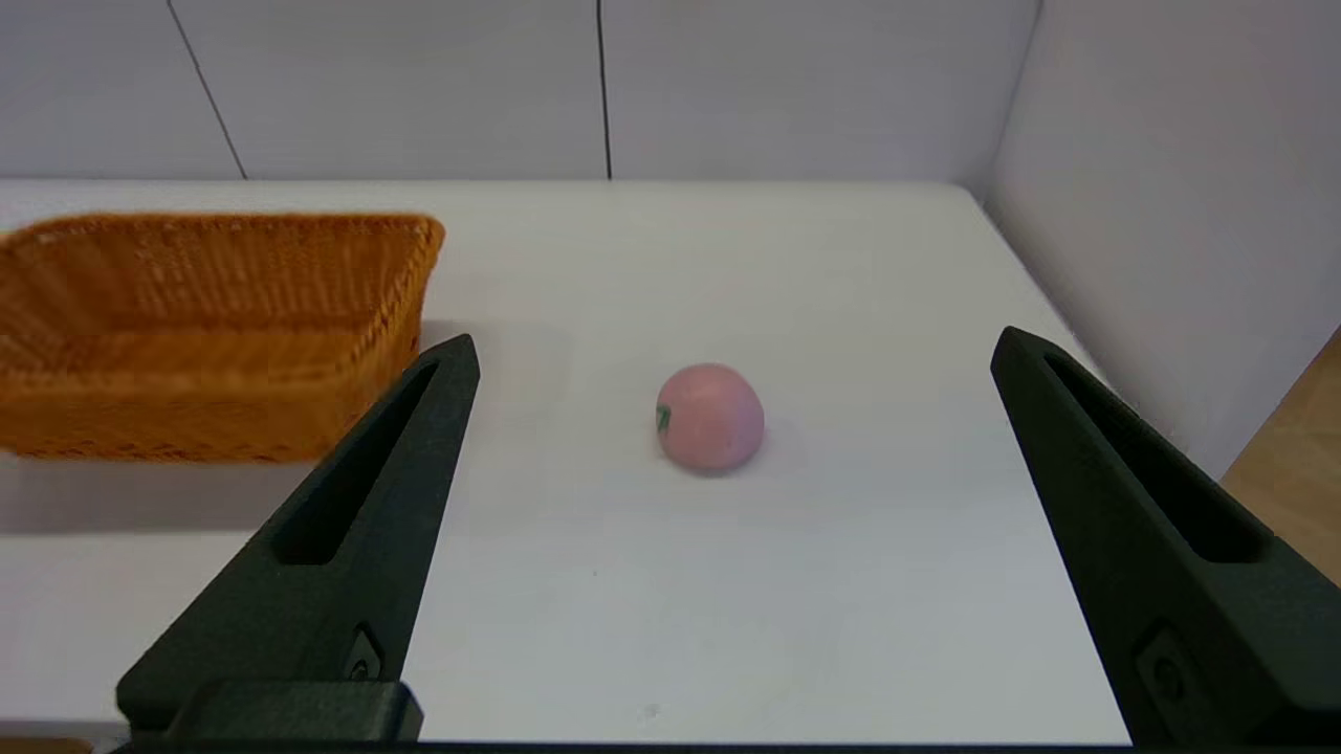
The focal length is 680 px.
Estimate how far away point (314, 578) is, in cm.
7.4
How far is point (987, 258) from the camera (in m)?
0.558
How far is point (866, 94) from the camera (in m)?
0.649
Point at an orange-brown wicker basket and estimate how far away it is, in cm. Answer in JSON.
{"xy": [211, 325], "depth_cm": 48.6}
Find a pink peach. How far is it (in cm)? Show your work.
Position in the image: (710, 414)
Edges: (710, 363), (710, 474)
Span in pixels = 474 - 363 = 111 px
Physical span ≈ 6.2 cm
Distance from the camera = focal length × physical span / span in pixels = 680 × 6.2 / 111 = 38.0 cm
